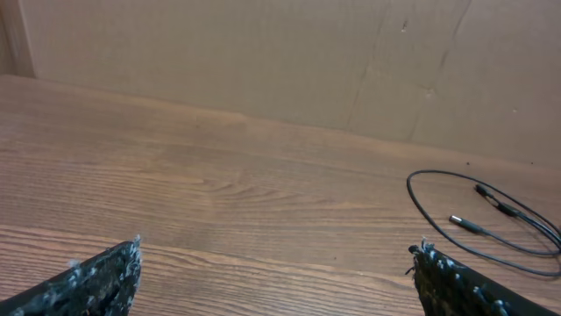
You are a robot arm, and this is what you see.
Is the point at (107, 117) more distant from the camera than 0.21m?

Yep.

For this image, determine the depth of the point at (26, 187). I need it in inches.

13.0in.

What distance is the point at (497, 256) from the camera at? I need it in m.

0.362m.

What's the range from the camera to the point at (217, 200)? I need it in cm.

36.8cm.

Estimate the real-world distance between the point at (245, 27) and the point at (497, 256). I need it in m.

0.541m.

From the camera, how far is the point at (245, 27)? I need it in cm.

54.1cm.

